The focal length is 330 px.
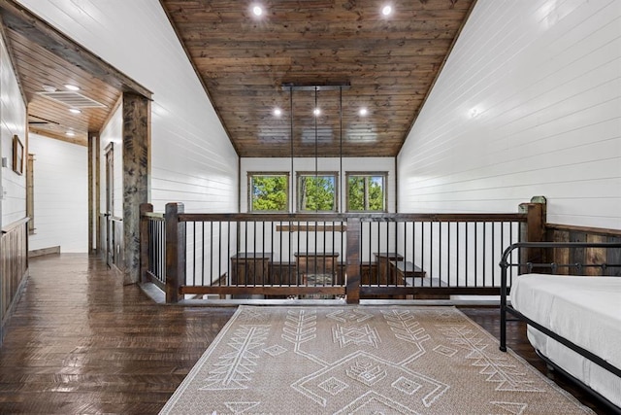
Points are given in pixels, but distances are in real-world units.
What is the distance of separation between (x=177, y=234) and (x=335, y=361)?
6.93 ft

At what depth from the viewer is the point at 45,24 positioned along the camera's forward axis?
2.70 meters

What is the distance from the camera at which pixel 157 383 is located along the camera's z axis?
75.6 inches

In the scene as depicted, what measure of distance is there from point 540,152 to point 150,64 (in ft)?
14.9

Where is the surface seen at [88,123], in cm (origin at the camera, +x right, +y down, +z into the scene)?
(-423, -159, 635)

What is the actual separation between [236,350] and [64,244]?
7.42 meters

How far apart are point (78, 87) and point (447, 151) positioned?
5.31 m

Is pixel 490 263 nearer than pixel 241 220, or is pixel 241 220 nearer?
pixel 241 220

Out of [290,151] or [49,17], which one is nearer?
[49,17]

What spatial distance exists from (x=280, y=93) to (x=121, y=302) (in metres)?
4.28

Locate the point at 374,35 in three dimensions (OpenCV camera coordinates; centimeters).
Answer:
(93, -252, 488)

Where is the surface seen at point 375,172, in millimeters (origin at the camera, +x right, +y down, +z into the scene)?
(1666, -902, 8594)

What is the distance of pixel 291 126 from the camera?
22.6ft

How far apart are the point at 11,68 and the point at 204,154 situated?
2.85 meters

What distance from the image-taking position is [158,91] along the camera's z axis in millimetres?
4465

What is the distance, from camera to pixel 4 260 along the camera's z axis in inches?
110

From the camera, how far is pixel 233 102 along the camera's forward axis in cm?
632

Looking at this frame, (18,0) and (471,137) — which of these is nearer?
(18,0)

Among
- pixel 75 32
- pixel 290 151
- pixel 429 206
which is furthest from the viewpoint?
pixel 290 151

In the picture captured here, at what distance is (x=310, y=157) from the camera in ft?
28.4

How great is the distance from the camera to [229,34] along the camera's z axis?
488 centimetres

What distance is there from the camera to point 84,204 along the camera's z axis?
8.08m

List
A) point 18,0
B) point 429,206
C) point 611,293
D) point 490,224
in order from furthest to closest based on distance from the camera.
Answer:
1. point 429,206
2. point 490,224
3. point 18,0
4. point 611,293
